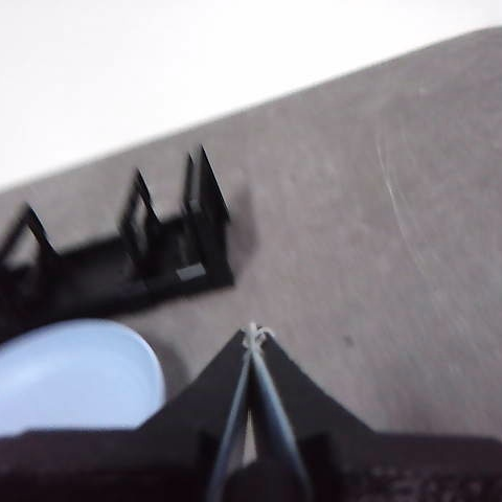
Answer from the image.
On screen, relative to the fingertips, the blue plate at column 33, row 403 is lower.
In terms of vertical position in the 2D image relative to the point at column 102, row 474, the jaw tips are further up.
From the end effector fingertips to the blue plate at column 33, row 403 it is 273 mm.
